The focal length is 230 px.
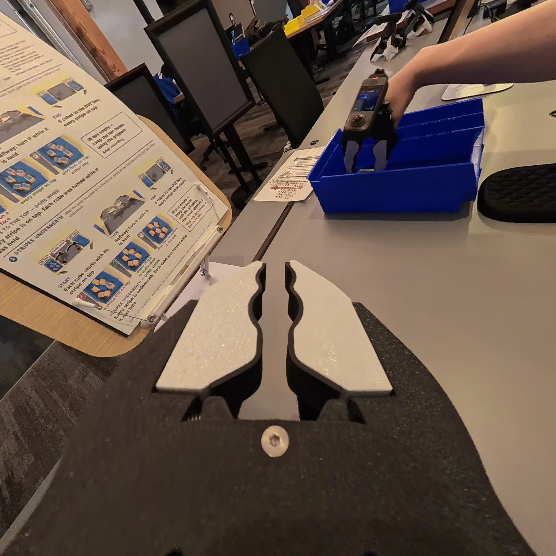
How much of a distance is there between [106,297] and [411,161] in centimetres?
67.7

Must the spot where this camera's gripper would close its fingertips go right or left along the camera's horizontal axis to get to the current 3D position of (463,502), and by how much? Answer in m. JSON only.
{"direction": "right", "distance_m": 0.034}

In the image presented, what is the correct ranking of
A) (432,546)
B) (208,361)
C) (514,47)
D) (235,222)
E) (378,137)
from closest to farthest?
(432,546), (208,361), (514,47), (378,137), (235,222)

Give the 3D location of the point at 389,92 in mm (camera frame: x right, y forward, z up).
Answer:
(201, 421, 335)

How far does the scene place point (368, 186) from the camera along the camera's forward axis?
449mm

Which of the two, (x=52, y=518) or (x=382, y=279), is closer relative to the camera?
(x=52, y=518)

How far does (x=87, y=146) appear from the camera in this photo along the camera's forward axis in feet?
1.08

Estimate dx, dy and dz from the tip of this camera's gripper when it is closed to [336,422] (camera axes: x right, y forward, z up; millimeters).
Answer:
(15, -89, -42)

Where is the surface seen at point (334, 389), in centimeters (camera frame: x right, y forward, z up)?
(1.6, 6.4, -3.1)

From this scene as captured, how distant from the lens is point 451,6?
3.922 ft

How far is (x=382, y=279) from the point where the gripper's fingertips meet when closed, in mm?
311

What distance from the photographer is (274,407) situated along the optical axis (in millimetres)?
338

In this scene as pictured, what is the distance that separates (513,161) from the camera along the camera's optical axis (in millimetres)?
444

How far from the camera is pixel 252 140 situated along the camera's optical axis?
3.33 m

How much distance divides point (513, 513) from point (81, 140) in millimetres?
639

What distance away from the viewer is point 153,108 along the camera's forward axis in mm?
899

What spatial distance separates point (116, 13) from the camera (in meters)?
3.67

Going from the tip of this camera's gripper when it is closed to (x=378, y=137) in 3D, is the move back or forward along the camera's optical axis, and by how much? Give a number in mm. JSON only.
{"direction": "forward", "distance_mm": 308}

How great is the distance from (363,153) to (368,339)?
65.0 centimetres

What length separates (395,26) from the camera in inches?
42.56

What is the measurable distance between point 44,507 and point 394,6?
7.486 ft

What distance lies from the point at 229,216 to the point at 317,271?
8.15 inches

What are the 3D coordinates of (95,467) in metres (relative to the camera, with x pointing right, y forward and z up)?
(-0.038, 0.048, -0.039)

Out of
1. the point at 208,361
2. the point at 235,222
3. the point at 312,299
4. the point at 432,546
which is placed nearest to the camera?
the point at 432,546

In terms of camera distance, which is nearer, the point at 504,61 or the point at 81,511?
the point at 81,511

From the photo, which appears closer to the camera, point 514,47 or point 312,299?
point 312,299

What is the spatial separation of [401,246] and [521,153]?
1.002ft
